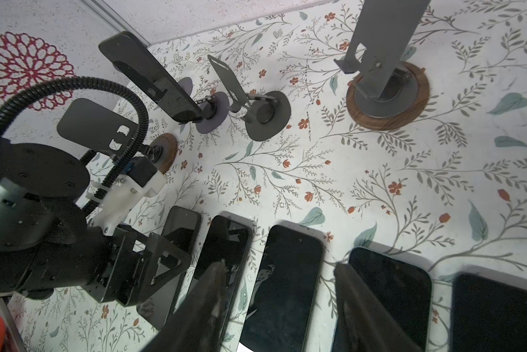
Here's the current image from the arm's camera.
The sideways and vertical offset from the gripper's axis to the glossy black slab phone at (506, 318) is seventeen centimetres right and nine centimetres down.
